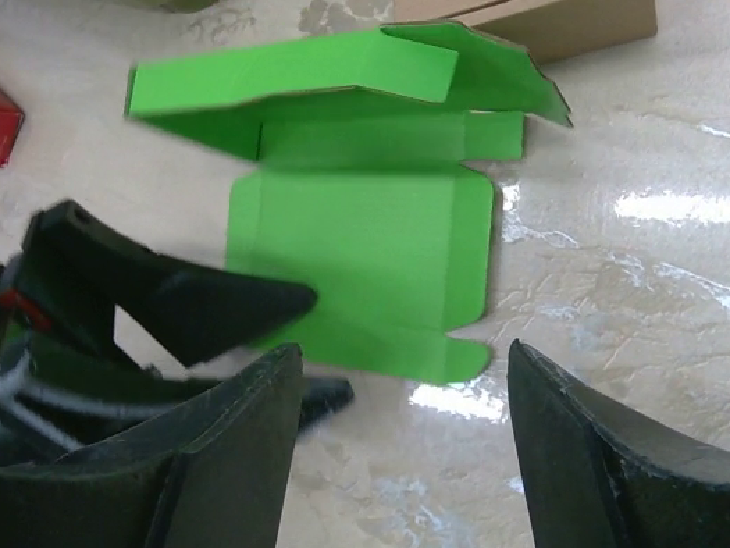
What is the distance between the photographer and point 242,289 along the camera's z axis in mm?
272

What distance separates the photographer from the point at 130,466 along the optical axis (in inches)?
2.65

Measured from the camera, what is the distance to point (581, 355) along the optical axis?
22.1 centimetres

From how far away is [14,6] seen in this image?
441 millimetres

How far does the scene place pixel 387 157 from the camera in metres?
0.270

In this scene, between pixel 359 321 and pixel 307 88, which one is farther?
pixel 359 321

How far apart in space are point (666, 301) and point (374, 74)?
0.141 meters

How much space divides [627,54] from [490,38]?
0.086m

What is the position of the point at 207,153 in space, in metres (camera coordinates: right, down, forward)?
(-0.093, -0.071, 0.333)

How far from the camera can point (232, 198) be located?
0.321m

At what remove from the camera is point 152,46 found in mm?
361

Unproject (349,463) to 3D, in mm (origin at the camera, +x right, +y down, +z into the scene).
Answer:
(-8, 97, 277)

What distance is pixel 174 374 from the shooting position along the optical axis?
0.343m

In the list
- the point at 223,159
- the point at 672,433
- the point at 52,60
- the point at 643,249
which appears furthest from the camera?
the point at 52,60

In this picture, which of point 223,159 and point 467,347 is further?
point 223,159

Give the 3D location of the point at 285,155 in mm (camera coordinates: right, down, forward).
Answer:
(-42, -64, 301)

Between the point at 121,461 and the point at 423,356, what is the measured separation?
0.196 meters

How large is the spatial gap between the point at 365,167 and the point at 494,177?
2.65 inches

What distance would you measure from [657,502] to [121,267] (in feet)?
0.785

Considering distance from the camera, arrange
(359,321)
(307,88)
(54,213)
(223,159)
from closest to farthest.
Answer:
(307,88), (54,213), (359,321), (223,159)

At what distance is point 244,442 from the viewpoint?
0.322ft

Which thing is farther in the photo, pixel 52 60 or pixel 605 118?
pixel 52 60

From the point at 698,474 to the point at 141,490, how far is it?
0.203ft
